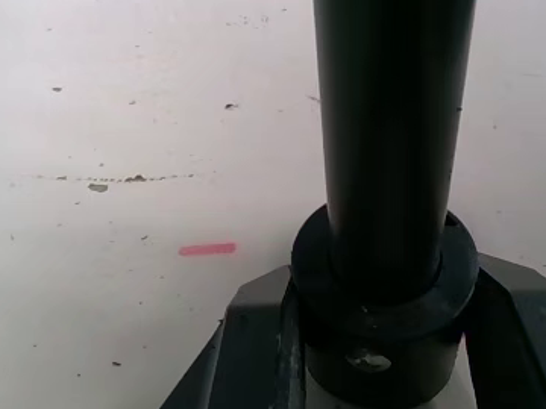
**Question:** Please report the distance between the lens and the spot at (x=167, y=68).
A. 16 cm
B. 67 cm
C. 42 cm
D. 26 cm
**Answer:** A. 16 cm

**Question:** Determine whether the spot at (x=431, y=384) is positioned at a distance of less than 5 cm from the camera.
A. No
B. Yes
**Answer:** A. No

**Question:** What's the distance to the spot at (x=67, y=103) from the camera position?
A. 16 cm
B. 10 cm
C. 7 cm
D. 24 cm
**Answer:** A. 16 cm

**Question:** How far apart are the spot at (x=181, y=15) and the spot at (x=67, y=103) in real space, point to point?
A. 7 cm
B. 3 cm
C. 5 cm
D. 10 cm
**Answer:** C. 5 cm

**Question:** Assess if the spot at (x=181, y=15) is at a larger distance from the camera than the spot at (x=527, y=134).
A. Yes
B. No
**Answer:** A. Yes

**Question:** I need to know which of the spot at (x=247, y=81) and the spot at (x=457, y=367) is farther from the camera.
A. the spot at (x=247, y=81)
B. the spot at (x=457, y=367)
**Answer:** A. the spot at (x=247, y=81)

